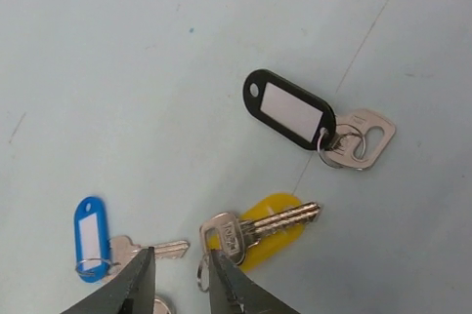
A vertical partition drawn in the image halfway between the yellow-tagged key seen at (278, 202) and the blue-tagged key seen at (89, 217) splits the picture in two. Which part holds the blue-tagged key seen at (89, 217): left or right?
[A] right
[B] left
[B] left
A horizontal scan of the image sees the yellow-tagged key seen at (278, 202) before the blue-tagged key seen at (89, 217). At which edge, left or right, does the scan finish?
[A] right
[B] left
[B] left
